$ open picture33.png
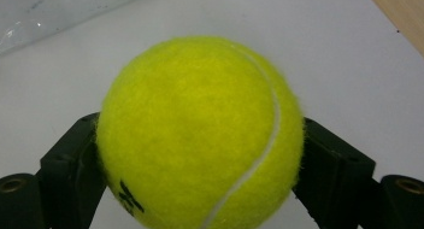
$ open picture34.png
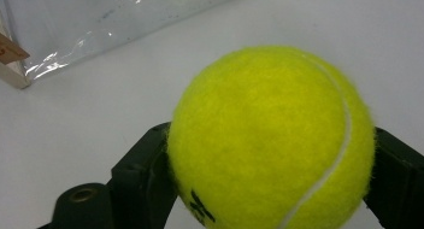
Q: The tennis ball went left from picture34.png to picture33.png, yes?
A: yes
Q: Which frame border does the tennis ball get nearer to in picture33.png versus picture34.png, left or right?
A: left
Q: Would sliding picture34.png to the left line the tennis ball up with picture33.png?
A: yes
